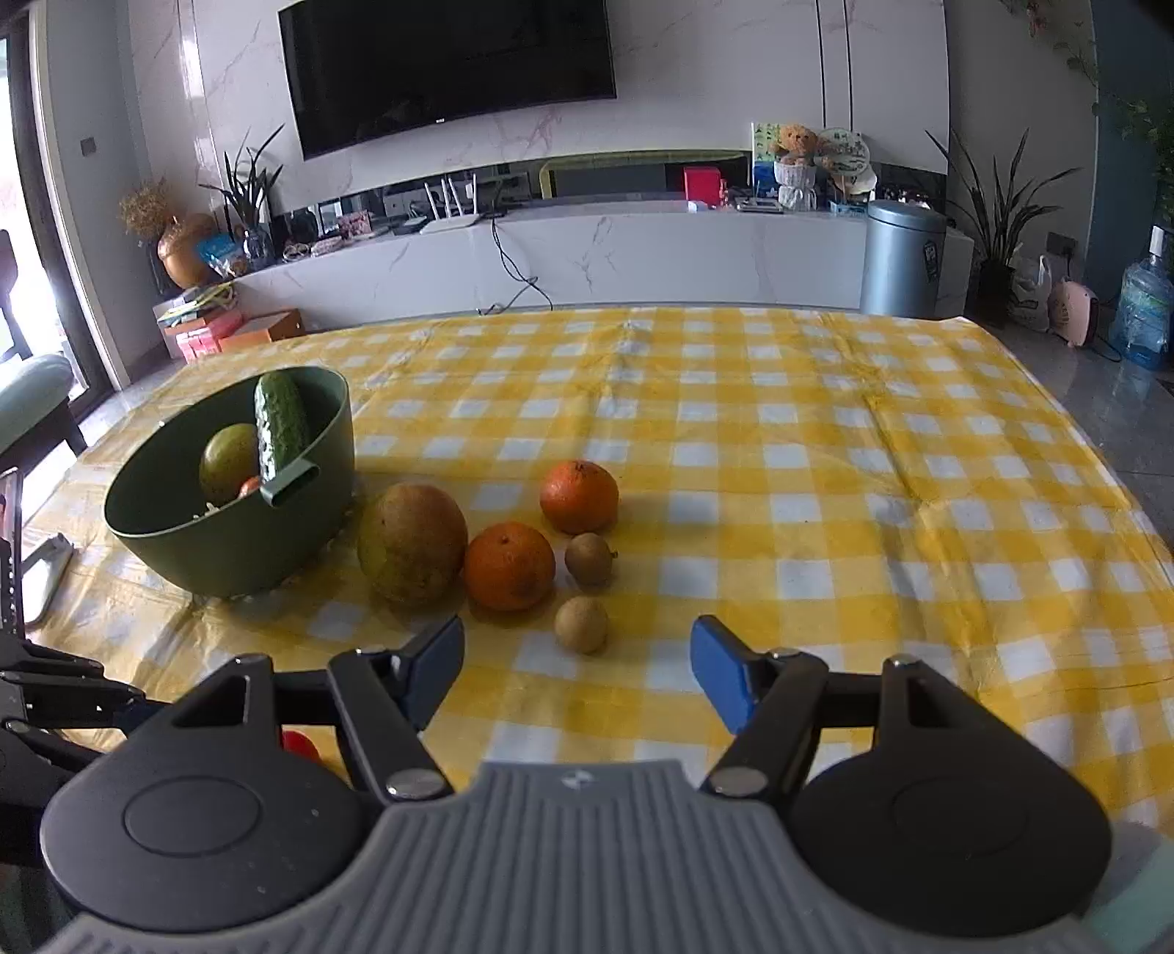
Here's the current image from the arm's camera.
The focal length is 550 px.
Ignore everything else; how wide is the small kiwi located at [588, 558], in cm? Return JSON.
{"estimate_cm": 2.4}
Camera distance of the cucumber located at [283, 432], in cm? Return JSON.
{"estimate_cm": 32.5}
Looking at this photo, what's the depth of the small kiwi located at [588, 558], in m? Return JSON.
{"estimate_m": 0.278}
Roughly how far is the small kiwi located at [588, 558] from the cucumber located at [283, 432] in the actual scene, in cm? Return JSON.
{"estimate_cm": 21.8}
